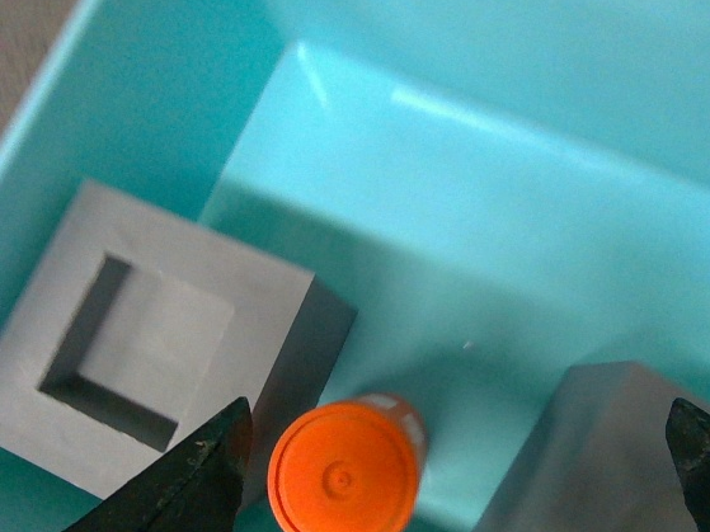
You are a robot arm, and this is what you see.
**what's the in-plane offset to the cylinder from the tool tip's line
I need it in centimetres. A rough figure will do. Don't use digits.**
Three centimetres to the left, then five centimetres down.

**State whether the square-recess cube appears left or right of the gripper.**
Left.

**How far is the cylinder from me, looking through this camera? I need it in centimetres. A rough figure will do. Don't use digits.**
Fifteen centimetres.

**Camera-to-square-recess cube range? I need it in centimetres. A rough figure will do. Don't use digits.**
Seventeen centimetres.

